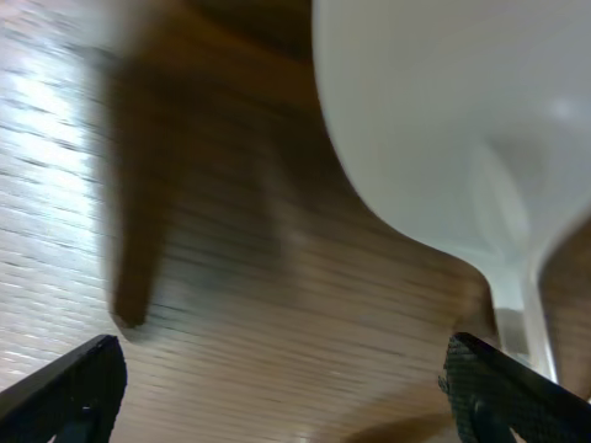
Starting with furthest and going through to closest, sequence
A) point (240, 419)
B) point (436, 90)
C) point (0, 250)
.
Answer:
1. point (240, 419)
2. point (0, 250)
3. point (436, 90)

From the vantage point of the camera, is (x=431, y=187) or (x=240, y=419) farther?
(x=240, y=419)

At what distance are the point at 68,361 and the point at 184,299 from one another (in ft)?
0.083

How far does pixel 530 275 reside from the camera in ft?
0.278

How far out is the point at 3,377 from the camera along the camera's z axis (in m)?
0.110

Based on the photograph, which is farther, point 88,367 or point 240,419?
point 240,419

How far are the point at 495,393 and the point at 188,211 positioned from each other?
2.62 inches

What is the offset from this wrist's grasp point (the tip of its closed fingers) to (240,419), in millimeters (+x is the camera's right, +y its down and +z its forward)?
(-13, 29, 32)

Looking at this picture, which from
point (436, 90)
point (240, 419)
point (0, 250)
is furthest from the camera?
point (240, 419)

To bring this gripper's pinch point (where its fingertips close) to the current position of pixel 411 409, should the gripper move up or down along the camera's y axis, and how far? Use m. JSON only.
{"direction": "down", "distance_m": 0.022}

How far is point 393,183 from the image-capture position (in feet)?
0.227

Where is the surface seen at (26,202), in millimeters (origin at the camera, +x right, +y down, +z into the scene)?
(-50, -4, 72)

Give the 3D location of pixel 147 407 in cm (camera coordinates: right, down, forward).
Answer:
(-4.6, 5.8, 12.2)

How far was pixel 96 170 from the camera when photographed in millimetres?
68

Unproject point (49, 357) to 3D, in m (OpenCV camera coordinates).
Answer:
(-0.067, 0.037, 0.105)

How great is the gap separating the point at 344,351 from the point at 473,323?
0.032m

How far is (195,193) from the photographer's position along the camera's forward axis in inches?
2.81

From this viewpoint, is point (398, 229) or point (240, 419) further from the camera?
point (240, 419)

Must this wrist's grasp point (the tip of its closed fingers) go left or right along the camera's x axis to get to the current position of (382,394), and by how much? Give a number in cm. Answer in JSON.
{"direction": "right", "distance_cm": 3.0}

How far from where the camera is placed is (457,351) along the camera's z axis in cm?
9.2

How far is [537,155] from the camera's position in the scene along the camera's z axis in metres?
0.066

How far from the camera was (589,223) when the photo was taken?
0.076 metres

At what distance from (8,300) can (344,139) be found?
0.279 ft

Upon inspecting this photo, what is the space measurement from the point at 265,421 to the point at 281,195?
8.8cm

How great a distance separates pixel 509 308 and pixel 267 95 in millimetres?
72

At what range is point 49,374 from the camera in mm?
69

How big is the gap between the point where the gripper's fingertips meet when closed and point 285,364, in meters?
0.012
